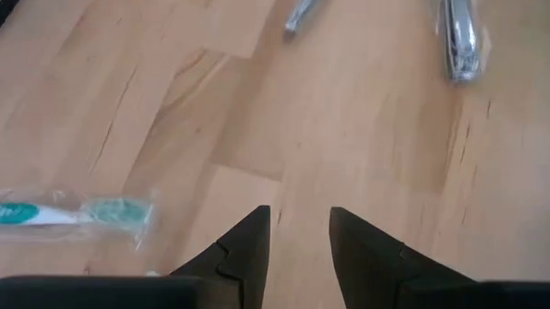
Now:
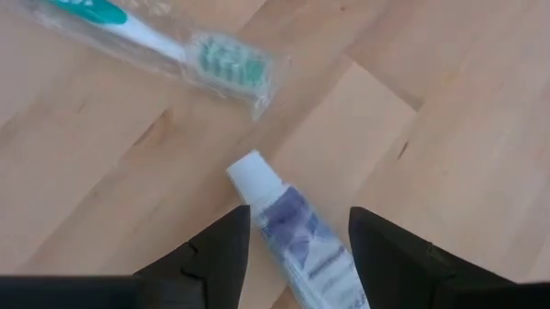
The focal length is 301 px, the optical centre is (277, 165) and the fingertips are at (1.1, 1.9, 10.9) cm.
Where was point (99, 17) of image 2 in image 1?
[17, 219]
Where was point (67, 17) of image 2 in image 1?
out of view
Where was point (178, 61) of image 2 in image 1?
[79, 226]
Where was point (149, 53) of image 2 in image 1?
[60, 228]
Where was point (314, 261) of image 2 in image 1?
out of view
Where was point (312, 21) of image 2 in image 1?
[176, 150]
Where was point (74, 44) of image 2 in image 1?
[4, 245]
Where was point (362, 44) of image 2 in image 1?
[220, 150]
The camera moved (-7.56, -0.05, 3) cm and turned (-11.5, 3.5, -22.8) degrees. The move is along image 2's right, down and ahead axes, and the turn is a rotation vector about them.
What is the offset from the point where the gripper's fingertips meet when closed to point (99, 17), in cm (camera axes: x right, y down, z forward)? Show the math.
In image 1: (17, 219)
Lens distortion: small
Corrected for the turn = (17, 219) rotated by (11.5, -3.5, 22.8) degrees = (-11, 44)
Parallax in x = -11 - 99 = -110 px
Pixels from centre = -11 - 277 = -288 px
Depth = (focal length * move right - pixels from centre * move ahead) / parallax = (301 * (-7.56) - (-288) * 3) / (-110) = (-2275.56 - (-864)) / (-110) = -1411.56 / (-110) = 12.8 cm
Right of the camera: about -7.6 cm
Down from the camera: about -6.4 cm
From the fingertips = (right, down, depth) - fingertips = (-7.6, -6.4, 12.8) - (1.1, 1.9, 10.9) = (-8.7, -8.3, 1.9) cm
Is that point where the fingertips would close? no
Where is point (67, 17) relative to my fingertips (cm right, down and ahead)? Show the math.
In image 1: out of view, so can't triangulate
Estimated depth: about 12.5 cm
Right of the camera: about -8.8 cm
Down from the camera: about -6.3 cm
From the fingertips = (right, down, depth) - fingertips = (-8.8, -6.3, 12.5) - (1.1, 1.9, 10.9) = (-9.9, -8.2, 1.6) cm
Is that point where the fingertips would close? no
